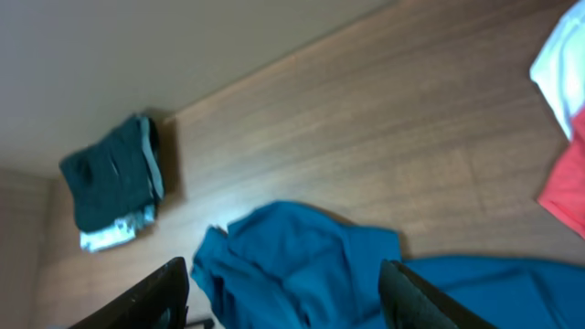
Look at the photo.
Checking pixel (305, 62) against pixel (520, 35), the farther from the camera turns out to be pixel (305, 62).
Pixel (469, 194) is at a depth of 38.7 cm.
Out of pixel (550, 164) and pixel (401, 47), the one further from the camera is pixel (401, 47).
The distance of pixel (457, 164) from pixel (401, 47) is about 21.3 cm.
